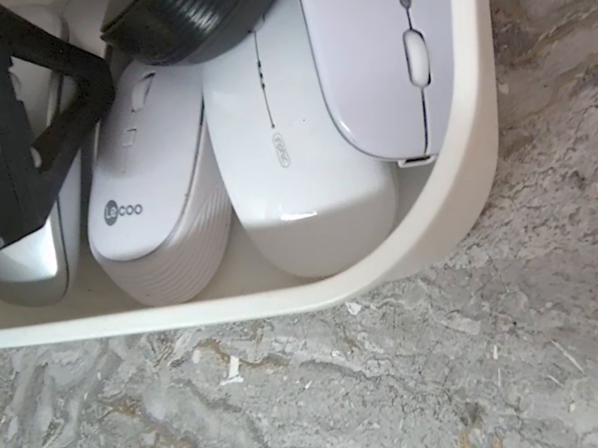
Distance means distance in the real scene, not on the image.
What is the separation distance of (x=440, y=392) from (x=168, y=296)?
109 millimetres

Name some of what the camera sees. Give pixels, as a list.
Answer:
- box (465,38)

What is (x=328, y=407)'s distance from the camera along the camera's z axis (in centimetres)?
21.0

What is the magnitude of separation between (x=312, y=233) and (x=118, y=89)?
103mm

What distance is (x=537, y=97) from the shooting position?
17.8cm

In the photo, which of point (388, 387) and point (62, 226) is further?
point (62, 226)

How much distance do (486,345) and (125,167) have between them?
14.7 centimetres

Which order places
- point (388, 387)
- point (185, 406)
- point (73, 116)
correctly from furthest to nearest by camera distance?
point (185, 406)
point (73, 116)
point (388, 387)

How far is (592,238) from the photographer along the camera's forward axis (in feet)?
0.531

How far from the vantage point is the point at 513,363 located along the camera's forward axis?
172 mm

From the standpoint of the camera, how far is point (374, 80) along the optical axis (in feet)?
0.561

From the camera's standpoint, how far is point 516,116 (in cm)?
18.1

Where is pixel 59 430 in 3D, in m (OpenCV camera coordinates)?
(-0.109, 0.093, 0.293)

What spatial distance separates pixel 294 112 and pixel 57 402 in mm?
187

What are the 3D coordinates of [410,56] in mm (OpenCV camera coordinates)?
(34, -46, 169)

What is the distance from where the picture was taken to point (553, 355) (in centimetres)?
16.4

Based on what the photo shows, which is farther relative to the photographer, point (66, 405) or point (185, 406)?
point (66, 405)

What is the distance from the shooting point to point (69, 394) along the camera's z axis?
292 millimetres
